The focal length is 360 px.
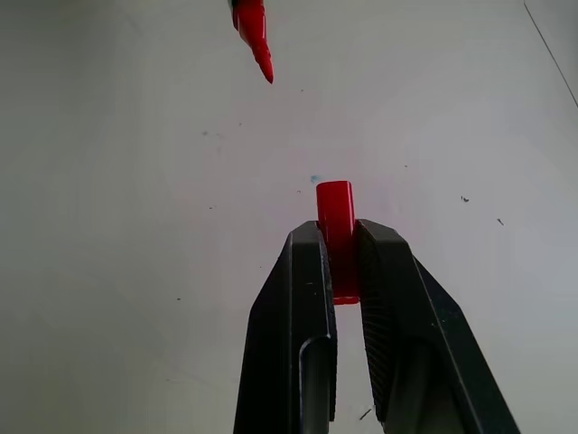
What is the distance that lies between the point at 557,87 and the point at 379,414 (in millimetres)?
295

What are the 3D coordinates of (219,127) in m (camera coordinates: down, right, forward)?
(-0.041, -0.030, 0.165)

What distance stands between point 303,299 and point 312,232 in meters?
0.024

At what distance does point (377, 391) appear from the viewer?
0.072m

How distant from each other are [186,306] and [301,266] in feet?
0.224

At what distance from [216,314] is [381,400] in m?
0.071

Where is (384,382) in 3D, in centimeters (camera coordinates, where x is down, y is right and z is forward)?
(3.2, 1.9, 6.7)

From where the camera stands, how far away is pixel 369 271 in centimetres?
7.9

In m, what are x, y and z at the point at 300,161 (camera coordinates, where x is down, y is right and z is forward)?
(-0.026, 0.007, 0.168)

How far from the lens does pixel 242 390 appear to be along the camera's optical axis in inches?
2.19

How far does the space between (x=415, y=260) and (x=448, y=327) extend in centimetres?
1.5

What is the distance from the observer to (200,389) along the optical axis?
114 mm

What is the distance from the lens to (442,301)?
66mm

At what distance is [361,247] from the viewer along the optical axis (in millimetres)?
89

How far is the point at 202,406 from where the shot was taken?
0.112 meters

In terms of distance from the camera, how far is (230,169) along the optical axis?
157mm

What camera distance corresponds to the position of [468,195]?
0.611 ft

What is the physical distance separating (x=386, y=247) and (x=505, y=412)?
35mm
